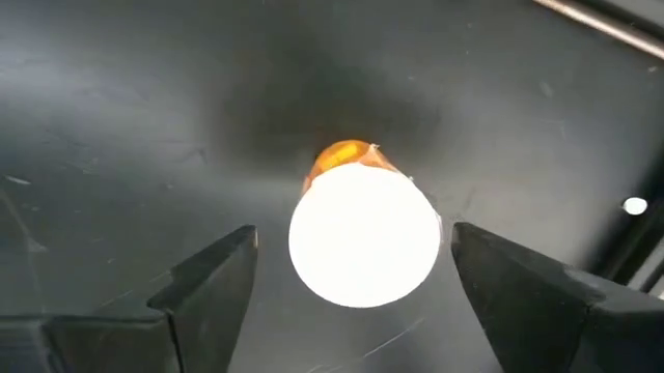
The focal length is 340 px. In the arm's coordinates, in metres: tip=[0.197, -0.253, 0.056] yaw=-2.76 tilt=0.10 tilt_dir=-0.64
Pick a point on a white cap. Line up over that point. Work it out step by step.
White cap: pixel (365, 237)
Where the gripper would land: (363, 239)
Error right in the picture: about 0.001 m
Error up in the picture: about 0.004 m
Picture right, in the arm's axes = (cos(yaw), sin(yaw)) = (cos(-2.76), sin(-2.76)) = (-0.928, -0.372)
Picture up, in the arm's axes = (-sin(yaw), cos(yaw)) = (0.372, -0.928)
Move = error right * picture right + error up * picture up = 0.001 * (-0.928, -0.372) + 0.004 * (0.372, -0.928) = (0.001, -0.004) m
Target = tip + move = (0.197, -0.253) + (0.001, -0.004) = (0.198, -0.257) m
Distance to move = sqrt(0.001^2 + (-0.004)^2) = 0.004 m
Lined up before the move (within 0.02 m)? 0.004 < 0.02, so yes
